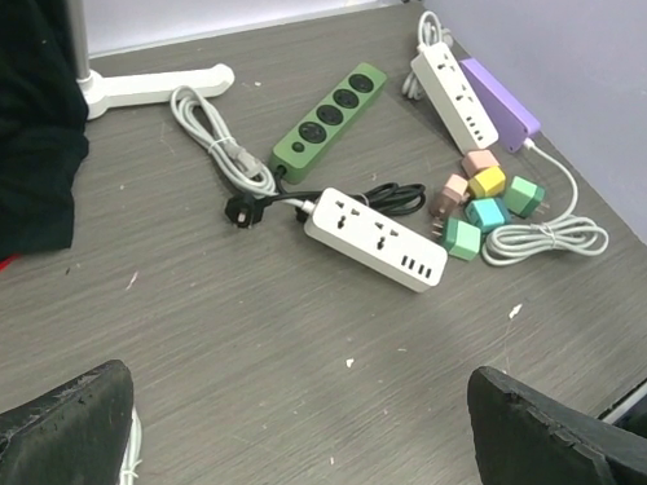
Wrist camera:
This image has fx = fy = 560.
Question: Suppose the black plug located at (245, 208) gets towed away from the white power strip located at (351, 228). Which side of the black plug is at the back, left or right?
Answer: right

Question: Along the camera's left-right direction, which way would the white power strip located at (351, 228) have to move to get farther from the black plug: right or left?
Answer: right

